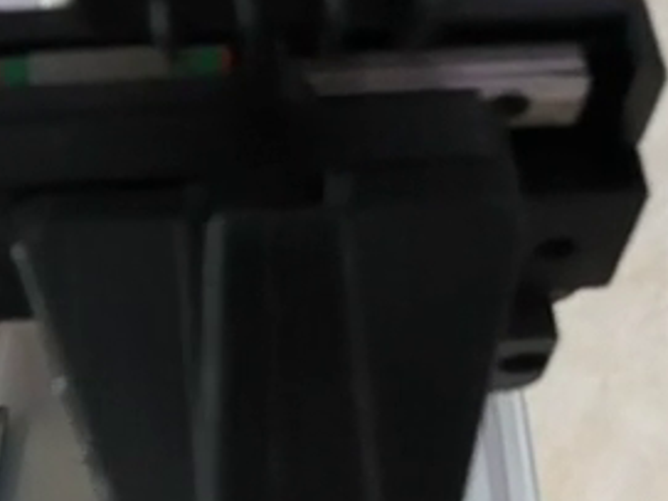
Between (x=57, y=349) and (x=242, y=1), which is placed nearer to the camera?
(x=242, y=1)

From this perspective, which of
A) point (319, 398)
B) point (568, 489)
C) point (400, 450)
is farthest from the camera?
point (568, 489)

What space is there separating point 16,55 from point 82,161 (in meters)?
0.020

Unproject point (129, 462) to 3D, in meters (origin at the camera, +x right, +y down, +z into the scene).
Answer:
(-0.021, 0.022, 0.129)

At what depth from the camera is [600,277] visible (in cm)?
18.2

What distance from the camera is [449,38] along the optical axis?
151 millimetres

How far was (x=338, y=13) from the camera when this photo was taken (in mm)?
102

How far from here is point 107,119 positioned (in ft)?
0.454

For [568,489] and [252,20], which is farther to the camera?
[568,489]

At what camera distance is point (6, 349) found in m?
0.878

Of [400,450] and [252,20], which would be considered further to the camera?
[400,450]

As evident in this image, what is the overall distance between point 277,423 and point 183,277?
4.6 centimetres

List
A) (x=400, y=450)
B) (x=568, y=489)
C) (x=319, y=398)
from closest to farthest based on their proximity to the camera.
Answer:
1. (x=319, y=398)
2. (x=400, y=450)
3. (x=568, y=489)

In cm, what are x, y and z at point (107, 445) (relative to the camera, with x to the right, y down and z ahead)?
(-2.4, 2.0, 13.0)

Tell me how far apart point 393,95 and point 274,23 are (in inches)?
1.69

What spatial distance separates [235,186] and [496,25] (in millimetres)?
39

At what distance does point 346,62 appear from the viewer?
149 mm

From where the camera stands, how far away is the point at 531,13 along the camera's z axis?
0.490 feet

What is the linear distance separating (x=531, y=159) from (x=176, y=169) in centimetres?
4.9

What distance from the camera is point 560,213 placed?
16.3 cm

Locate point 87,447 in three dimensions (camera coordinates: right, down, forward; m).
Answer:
(-0.026, 0.021, 0.131)

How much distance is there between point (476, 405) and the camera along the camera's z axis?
5.19 inches
